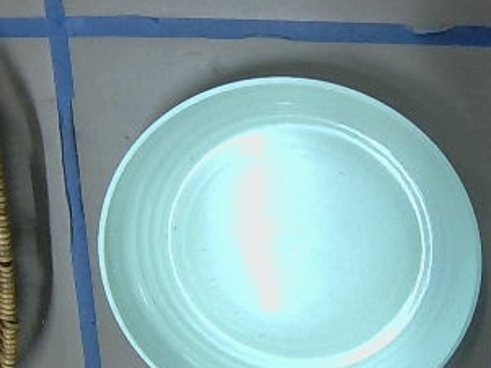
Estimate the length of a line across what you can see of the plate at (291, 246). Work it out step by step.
Actual size ≈ 19.6 cm
Edges: (100, 252), (480, 252)
Size in the image = 480 - 100 = 380 px
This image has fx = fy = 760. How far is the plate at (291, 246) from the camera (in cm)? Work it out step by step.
Distance from the camera = focal length * actual size / size in the image = 760 * 19.6 / 380 = 39.2 cm
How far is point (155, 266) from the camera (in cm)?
41.1
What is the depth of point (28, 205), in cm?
41.7
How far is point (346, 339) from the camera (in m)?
0.423
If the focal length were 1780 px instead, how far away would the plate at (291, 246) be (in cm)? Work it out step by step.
Distance from the camera = focal length * actual size / size in the image = 1780 * 19.6 / 380 = 91.8 cm
